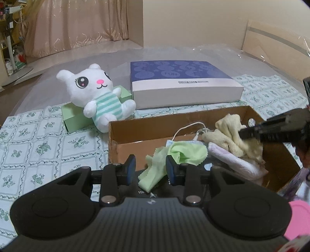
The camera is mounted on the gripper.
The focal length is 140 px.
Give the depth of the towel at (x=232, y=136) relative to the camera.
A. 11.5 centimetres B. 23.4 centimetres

B.

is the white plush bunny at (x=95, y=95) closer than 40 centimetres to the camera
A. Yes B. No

A.

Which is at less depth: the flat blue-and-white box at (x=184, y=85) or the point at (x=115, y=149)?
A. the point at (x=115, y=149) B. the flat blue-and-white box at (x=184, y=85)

A.

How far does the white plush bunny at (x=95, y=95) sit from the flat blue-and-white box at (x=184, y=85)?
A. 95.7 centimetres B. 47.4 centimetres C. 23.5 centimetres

C.

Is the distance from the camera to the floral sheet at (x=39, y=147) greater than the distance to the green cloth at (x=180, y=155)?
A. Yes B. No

A.

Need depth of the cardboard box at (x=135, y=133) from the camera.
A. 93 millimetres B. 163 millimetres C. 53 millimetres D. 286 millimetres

D.

